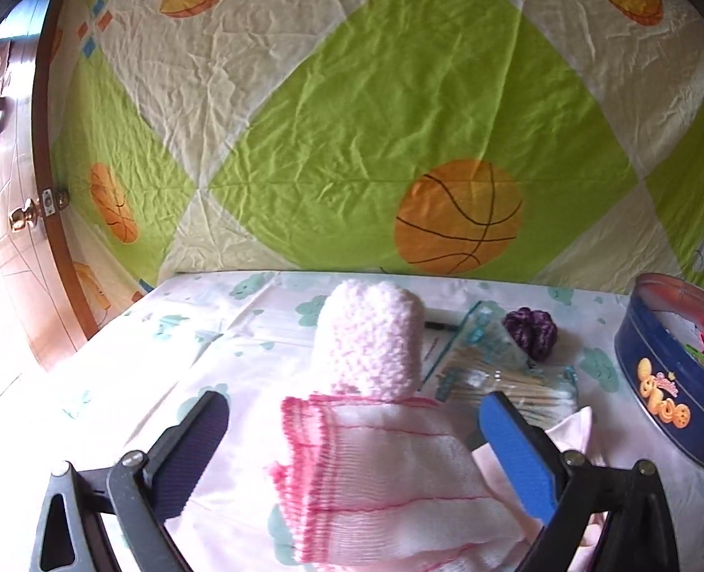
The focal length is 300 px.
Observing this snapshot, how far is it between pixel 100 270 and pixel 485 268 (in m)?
0.77

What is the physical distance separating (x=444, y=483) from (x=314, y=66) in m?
0.36

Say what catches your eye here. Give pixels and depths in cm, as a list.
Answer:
- fluffy pink sock (370, 341): 17.1 cm
- pink-striped white cloth (396, 473): 11.4 cm

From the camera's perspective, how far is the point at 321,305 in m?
0.35

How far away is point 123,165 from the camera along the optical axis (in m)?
0.35

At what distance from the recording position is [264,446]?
0.578 ft

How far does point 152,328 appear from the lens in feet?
1.03

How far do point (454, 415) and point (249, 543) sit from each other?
14.8 centimetres

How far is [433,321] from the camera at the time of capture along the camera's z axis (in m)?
0.21

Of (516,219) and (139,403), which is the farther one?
(516,219)

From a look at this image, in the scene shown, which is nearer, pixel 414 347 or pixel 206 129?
pixel 414 347

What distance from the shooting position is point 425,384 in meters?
0.18

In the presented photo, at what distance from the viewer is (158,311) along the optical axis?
35.4cm

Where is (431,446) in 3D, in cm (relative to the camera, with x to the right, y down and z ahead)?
(4.1, 8.2, 13.6)

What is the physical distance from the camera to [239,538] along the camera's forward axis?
0.373 feet

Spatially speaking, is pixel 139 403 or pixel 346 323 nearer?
pixel 346 323

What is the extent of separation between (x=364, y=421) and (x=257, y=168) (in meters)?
0.30

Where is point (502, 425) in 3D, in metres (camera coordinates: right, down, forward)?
(0.052, 0.047, 0.086)
